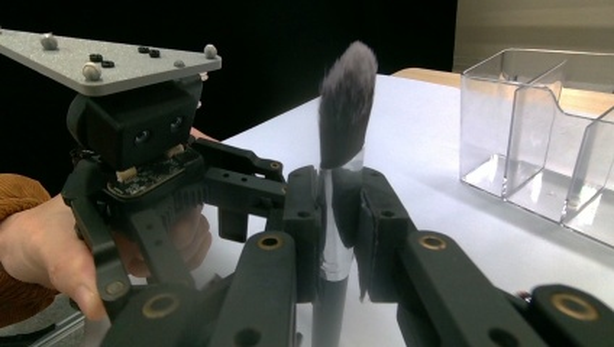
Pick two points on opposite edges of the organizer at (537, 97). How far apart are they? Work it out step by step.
Physical span ≈ 12.2 cm
Edges: (536, 49), (536, 213)
Span in the image = 213 − 49 = 164 px
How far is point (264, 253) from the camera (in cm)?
6.5
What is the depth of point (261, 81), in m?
0.831
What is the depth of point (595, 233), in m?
0.203
